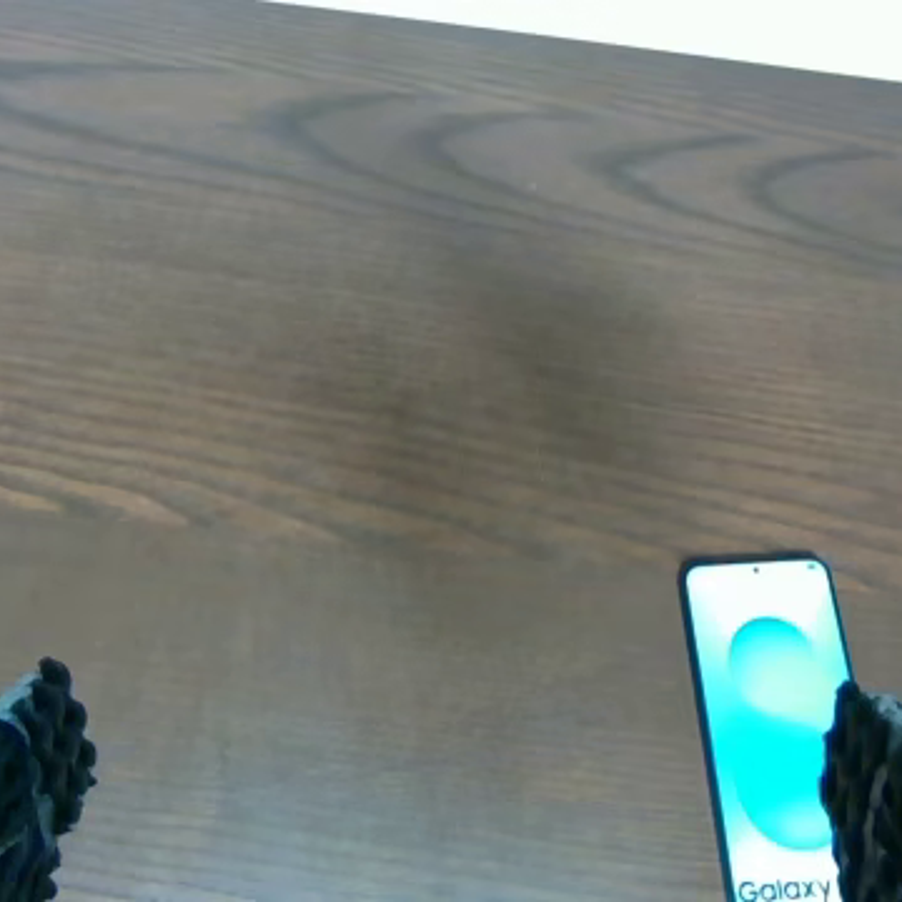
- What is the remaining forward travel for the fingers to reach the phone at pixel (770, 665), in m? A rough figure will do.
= 0.23
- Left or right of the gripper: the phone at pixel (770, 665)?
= right
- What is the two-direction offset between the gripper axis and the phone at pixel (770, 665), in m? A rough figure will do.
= 0.15 to the right / 0.19 down
